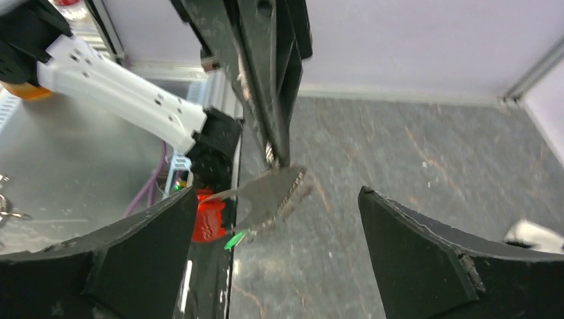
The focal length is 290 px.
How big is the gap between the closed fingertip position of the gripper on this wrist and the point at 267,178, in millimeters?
19

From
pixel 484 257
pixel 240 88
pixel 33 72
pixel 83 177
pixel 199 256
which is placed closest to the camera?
pixel 484 257

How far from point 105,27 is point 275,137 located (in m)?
0.641

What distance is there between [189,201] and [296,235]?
1.236 ft

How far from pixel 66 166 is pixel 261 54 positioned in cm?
54.4

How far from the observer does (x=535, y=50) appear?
0.668 m

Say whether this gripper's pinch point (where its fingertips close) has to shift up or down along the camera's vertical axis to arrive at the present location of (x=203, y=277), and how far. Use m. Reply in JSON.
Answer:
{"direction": "down", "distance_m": 0.163}

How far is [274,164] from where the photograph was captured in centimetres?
15.9

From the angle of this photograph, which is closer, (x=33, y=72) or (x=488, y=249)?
(x=488, y=249)

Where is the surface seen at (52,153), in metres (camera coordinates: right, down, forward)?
(-0.430, -0.014, 0.536)

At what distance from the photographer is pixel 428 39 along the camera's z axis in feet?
2.123

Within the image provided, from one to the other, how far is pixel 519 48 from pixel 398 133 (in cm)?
35.8

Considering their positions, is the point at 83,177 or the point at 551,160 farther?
the point at 551,160

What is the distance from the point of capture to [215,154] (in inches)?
16.48

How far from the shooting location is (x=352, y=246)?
1.600ft

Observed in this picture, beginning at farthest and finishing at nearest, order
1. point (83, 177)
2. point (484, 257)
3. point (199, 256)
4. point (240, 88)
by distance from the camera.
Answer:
point (83, 177), point (199, 256), point (240, 88), point (484, 257)

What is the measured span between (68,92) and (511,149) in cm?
83.2

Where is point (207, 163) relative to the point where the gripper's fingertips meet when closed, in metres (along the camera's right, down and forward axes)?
(-0.106, -0.013, 0.274)

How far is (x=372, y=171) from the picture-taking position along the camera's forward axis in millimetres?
575

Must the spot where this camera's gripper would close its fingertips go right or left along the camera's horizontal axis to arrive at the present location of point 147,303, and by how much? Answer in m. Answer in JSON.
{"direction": "left", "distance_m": 0.042}

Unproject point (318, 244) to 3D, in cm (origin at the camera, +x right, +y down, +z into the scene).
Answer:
(6.5, 14.3, 48.5)

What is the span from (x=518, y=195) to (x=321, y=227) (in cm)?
41.5

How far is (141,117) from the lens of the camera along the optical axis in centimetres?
38.3

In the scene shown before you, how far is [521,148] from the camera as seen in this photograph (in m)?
0.642

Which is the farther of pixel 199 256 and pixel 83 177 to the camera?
pixel 83 177

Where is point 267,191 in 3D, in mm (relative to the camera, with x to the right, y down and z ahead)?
(-8, 18, 173)

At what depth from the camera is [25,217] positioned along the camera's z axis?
0.466 metres
